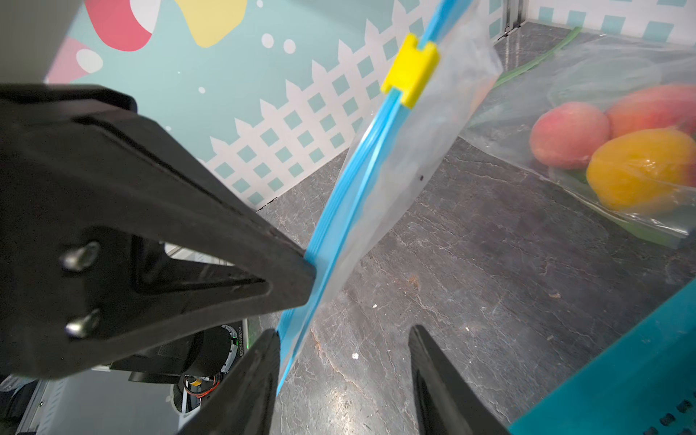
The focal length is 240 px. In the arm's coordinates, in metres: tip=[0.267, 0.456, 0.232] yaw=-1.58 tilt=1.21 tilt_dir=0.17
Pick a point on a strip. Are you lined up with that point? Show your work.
Strip: pixel (339, 210)
Spot straight below the gripper: (432, 401)
Gap right in the image ~ 0.015 m (measured parallel to the ground, though from here the point appears left of the landing spot)
Gap up in the image ~ 0.032 m
Image right, in the arm's axes = (cos(yaw), sin(yaw)) = (cos(-1.58), sin(-1.58)) = (-0.009, -1.000)
Image up, in the arm's axes = (-sin(yaw), cos(yaw)) = (1.000, -0.009)
Move = gap right * image right + gap up * image up = 0.015 * (-0.009, -1.000) + 0.032 * (1.000, -0.009) = (0.032, -0.015) m
Goal = tip + move = (0.267, 0.456) + (0.032, -0.015) = (0.299, 0.441) m
Length of the move = sqrt(0.032**2 + (-0.015)**2) = 0.035 m
Lined up (within 0.02 m)? 0.035 >= 0.02, so no
